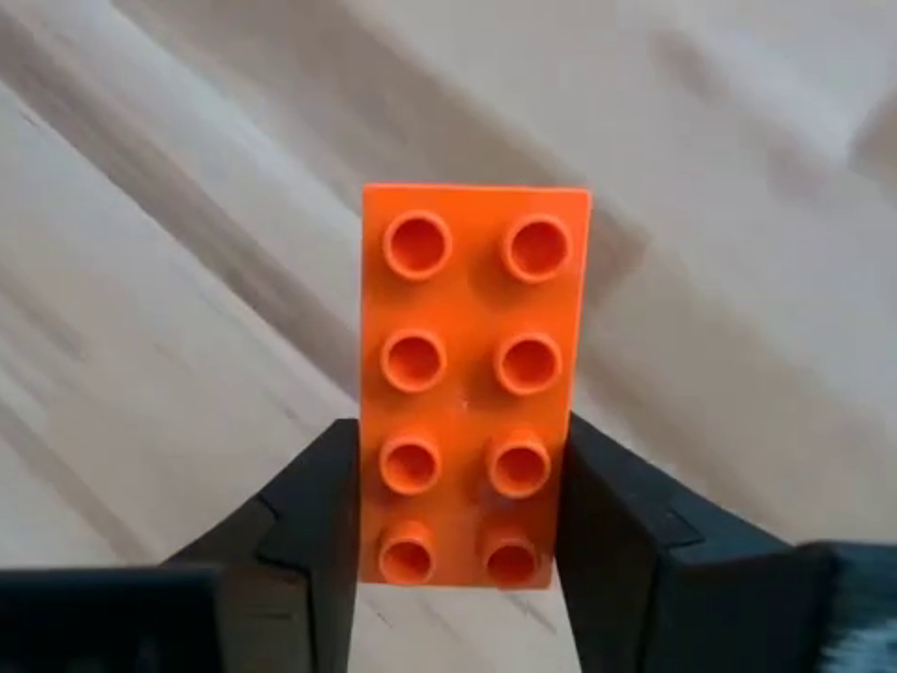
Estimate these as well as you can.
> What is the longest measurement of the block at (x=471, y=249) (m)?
0.059 m
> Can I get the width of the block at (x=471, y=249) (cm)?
3.0 cm
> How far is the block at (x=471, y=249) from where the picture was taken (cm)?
8.3 cm
